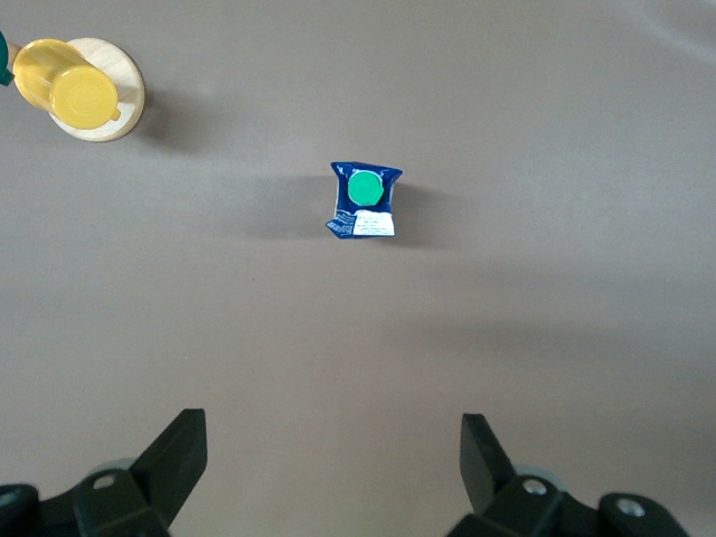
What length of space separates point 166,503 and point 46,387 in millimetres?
663

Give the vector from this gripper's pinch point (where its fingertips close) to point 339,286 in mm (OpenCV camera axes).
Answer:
(-21, -43, 454)

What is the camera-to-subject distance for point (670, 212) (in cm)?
60.5

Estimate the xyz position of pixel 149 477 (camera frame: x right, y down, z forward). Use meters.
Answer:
(-0.056, 0.054, 0.114)

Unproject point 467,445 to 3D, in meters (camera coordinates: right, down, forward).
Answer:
(0.036, 0.059, 0.147)

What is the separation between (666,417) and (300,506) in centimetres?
57.5

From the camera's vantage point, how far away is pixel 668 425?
65.2cm

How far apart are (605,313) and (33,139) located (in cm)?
83.9

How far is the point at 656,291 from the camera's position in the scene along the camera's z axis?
621 mm

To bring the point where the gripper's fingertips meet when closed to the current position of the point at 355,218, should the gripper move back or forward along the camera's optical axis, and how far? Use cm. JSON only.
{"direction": "forward", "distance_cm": 24.7}

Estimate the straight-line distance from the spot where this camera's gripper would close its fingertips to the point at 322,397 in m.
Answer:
0.496

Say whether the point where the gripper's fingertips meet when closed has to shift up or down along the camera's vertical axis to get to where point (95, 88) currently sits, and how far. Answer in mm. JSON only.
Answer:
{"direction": "up", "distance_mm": 253}

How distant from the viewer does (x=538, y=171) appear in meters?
0.596

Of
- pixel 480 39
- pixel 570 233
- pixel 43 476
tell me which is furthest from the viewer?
pixel 43 476

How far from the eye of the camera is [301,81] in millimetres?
577

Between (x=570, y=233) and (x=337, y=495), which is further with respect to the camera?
(x=337, y=495)

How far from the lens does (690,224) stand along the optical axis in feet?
1.992

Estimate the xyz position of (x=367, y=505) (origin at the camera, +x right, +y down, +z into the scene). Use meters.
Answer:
(0.009, 0.360, 0.669)

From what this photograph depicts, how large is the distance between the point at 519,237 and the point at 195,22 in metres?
0.524

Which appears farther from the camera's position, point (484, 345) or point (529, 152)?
point (484, 345)

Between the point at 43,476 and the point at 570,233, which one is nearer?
the point at 570,233

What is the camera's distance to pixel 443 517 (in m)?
0.674

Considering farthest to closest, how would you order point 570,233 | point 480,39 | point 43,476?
point 43,476 → point 570,233 → point 480,39

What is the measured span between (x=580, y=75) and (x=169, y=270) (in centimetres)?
62.5

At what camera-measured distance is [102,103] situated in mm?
455

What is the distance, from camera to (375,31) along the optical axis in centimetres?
56.9

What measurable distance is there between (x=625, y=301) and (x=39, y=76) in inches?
30.13
